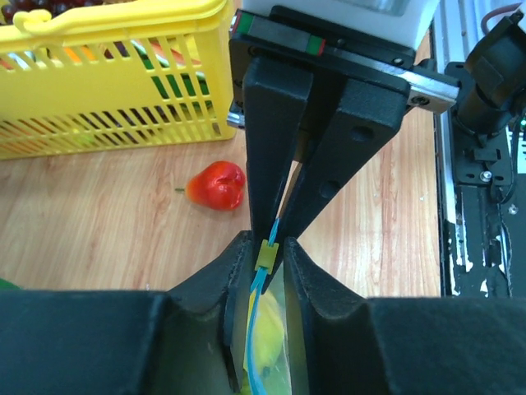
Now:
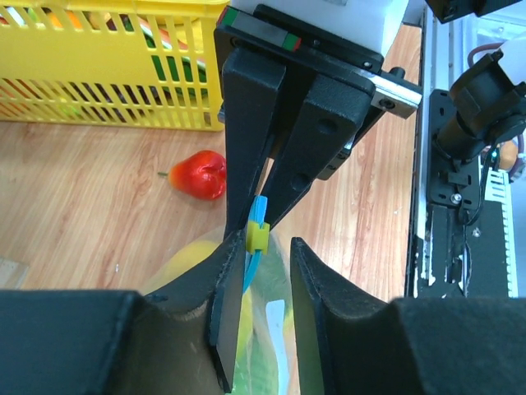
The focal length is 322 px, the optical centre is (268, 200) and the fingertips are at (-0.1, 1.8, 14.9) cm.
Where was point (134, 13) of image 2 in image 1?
[127, 39]
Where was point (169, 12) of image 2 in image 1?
[161, 33]
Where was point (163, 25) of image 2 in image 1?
[158, 45]
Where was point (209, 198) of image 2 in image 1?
[227, 209]
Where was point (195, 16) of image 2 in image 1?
[186, 32]
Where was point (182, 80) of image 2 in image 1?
[185, 95]
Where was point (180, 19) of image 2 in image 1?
[172, 36]
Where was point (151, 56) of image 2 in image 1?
[151, 77]
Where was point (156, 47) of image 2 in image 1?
[154, 68]
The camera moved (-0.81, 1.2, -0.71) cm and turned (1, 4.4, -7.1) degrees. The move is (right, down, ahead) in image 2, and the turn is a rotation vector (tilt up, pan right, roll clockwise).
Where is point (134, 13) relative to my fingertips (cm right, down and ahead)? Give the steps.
Match in image 1: (127, 39)
Lens distortion: small
With the camera's turn undone = (127, 39) rotated by (-1, -4.4, 7.1) degrees = (120, 22)
Shift in x = 120 - 134 = -14 px
Pixels from centre = 120 - 268 = -148 px
Depth = (focal length * move right - pixels from centre * move ahead) / shift = (322 * (-0.81) - (-148) * (-0.71)) / (-14) = (-260.82 - 105.08) / (-14) = -365.9 / (-14) = 26.1 cm
Right of the camera: about -11.0 cm
Down from the camera: about -15.4 cm
From the fingertips = (right, down, depth) - fingertips = (-11.0, -15.4, 26.1) - (-0.1, 1.8, 14.9) = (-10.9, -17.2, 11.2) cm
Would the fingertips close on that exact spot? no
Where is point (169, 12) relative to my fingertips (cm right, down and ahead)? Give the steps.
Match in image 1: (161, 33)
Lens distortion: small
With the camera's turn undone = (161, 33) rotated by (-1, -4.4, 7.1) degrees = (156, 22)
Shift in x = 156 - 169 = -13 px
Pixels from centre = 156 - 268 = -112 px
Depth = (focal length * move right - pixels from centre * move ahead) / shift = (322 * (-0.81) - (-112) * (-0.71)) / (-13) = (-260.82 - 79.52) / (-13) = -340.34 / (-13) = 26.2 cm
Right of the camera: about -8.1 cm
Down from the camera: about -15.5 cm
From the fingertips = (right, down, depth) - fingertips = (-8.1, -15.5, 26.2) - (-0.1, 1.8, 14.9) = (-8.0, -17.3, 11.3) cm
Would the fingertips close on that exact spot? no
